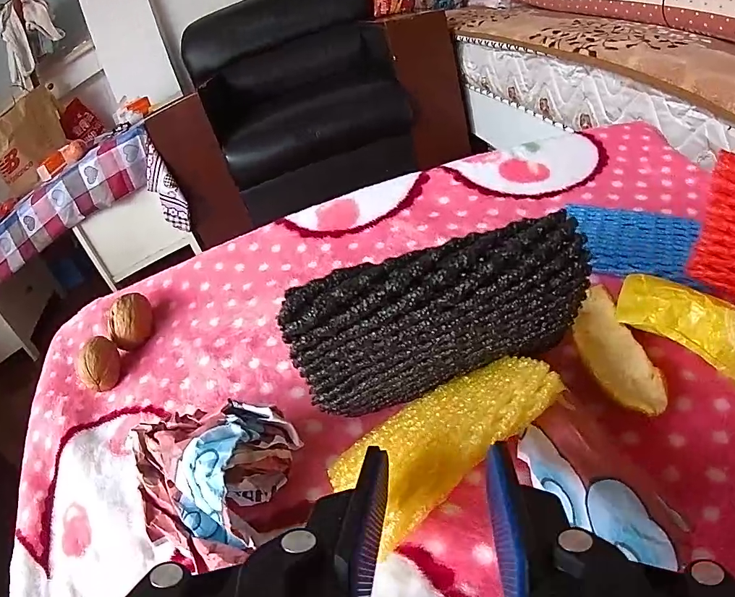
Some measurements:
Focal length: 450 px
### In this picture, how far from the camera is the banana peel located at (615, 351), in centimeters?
I'd estimate 15.5cm.

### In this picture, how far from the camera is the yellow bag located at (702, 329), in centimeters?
I'd estimate 14.0cm.

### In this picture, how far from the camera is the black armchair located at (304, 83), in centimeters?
I'd estimate 148.4cm.

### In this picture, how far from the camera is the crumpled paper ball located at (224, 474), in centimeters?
I'd estimate 13.5cm.

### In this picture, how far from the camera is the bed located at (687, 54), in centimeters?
I'd estimate 49.7cm.

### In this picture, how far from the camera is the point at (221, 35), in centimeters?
I'd estimate 144.5cm.

